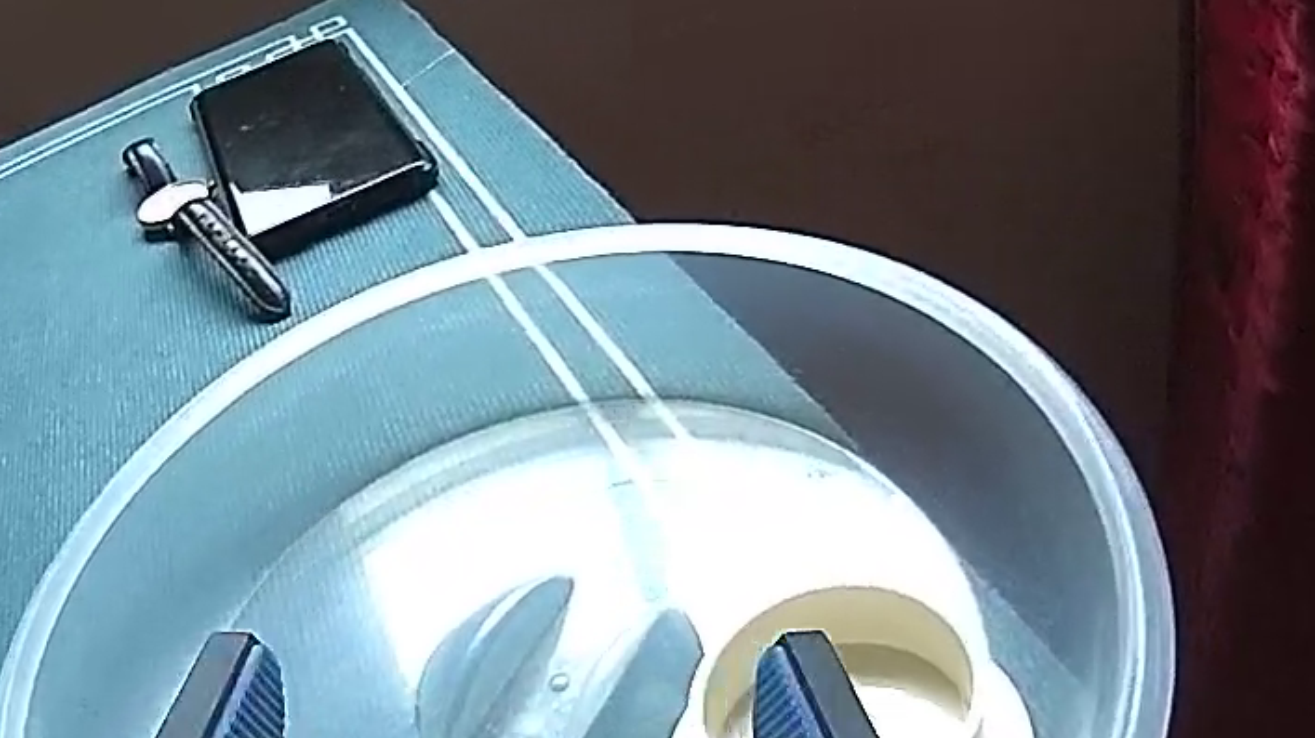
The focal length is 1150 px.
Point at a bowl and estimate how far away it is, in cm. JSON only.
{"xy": [544, 465], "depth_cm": 27.9}
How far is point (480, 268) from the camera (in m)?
0.295
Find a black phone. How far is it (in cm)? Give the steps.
Pixel: (307, 138)
Endpoints: (214, 184), (393, 108)
Span in pixels = √((393 - 214)² + (184 - 108)²) = 194 px
True span ≈ 7.6 cm
Depth = focal length × true span / span in pixels = 1150 × 7.6 / 194 = 45.1 cm
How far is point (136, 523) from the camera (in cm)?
25.8
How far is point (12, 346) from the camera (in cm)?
39.7
